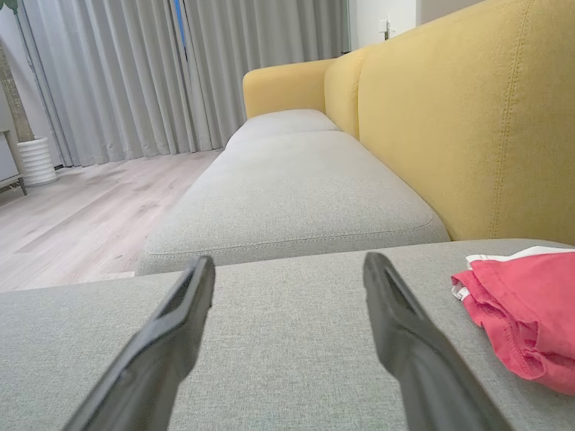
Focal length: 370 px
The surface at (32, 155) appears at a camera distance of 287.2 cm.
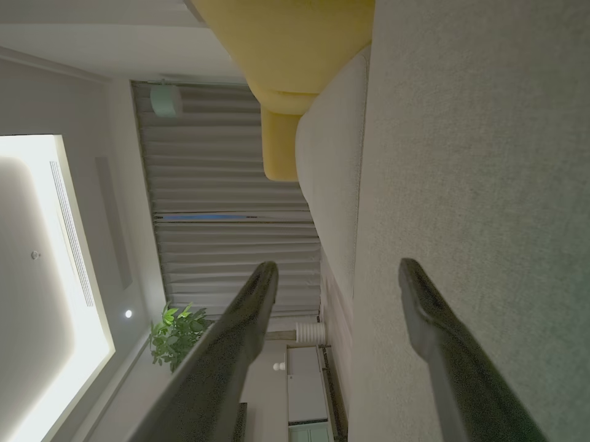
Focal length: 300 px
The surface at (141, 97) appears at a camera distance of 350.0 cm.
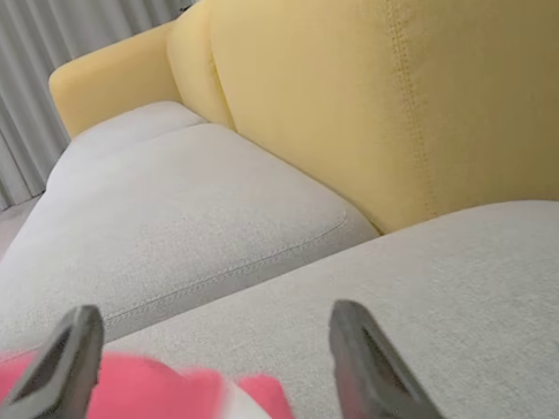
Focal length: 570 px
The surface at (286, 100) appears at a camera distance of 99.0 cm.
